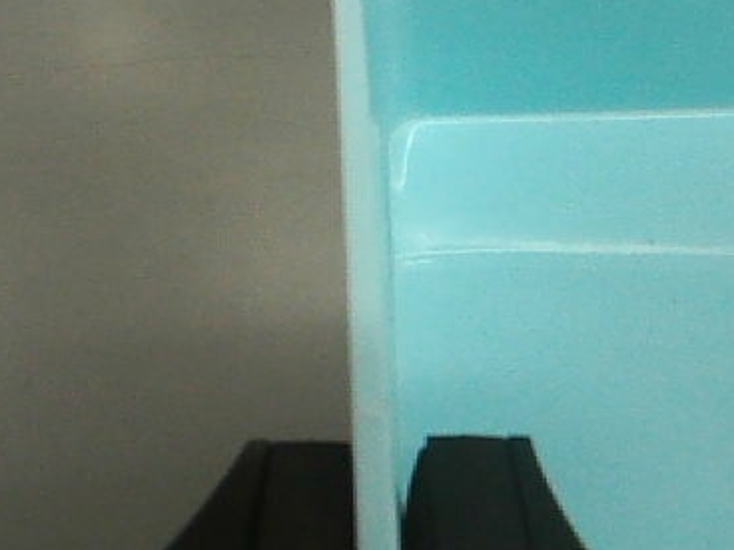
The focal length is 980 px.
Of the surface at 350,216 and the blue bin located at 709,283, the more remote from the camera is the blue bin located at 709,283.
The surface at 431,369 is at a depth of twenty-four centimetres.
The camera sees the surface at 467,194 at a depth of twenty-eight centimetres.
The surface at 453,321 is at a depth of twenty-five centimetres.
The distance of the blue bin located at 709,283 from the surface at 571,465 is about seven centimetres.
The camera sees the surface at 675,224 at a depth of twenty-six centimetres.
